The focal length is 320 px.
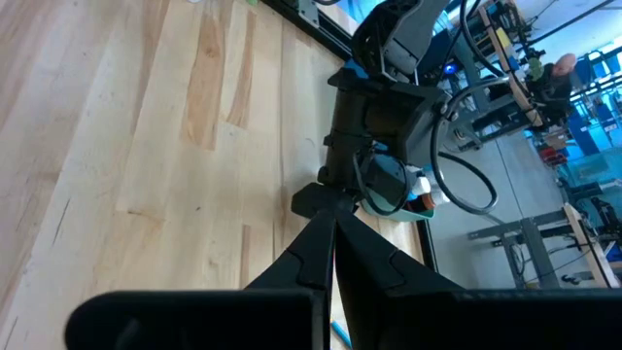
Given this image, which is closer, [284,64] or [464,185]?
[284,64]

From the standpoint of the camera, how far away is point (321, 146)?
0.525 m

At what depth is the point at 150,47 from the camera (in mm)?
367

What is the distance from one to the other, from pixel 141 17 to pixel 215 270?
30.6 centimetres

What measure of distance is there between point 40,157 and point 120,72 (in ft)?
0.400

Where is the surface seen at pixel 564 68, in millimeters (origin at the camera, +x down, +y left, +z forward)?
(-1058, -2550, 3136)

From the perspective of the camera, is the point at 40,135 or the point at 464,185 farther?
the point at 464,185

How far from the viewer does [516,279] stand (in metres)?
2.855

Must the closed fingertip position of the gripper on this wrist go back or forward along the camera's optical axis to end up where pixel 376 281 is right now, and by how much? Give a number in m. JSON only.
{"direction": "back", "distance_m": 0.047}

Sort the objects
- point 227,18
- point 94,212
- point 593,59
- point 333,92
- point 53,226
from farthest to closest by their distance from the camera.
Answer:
point 593,59
point 333,92
point 227,18
point 94,212
point 53,226

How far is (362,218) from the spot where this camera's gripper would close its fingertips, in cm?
42.9

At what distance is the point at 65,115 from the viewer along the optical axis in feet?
0.921

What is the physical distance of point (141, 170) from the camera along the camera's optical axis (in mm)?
309

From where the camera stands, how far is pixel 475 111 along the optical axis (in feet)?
10.633

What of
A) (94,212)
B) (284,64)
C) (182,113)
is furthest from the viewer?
(284,64)

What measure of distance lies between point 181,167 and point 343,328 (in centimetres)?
28.8

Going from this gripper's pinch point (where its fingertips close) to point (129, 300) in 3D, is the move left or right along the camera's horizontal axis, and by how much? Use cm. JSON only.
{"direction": "left", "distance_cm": 3.1}

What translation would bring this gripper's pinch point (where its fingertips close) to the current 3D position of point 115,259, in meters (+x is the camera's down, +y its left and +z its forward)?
(0.054, 0.176, 0.158)

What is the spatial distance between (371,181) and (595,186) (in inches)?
200.13

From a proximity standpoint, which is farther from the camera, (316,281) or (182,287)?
(182,287)

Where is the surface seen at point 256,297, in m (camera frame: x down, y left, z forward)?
(0.014, 0.006, 0.035)

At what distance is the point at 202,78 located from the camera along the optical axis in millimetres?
404

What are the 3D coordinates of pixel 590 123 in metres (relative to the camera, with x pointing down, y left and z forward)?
(-0.659, -3.684, 4.109)

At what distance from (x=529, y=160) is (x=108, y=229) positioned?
5869 mm

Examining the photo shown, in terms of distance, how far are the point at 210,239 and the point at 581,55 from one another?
513.2cm

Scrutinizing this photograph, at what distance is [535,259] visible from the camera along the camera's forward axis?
8.300 ft

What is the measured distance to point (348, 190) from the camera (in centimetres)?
38.8
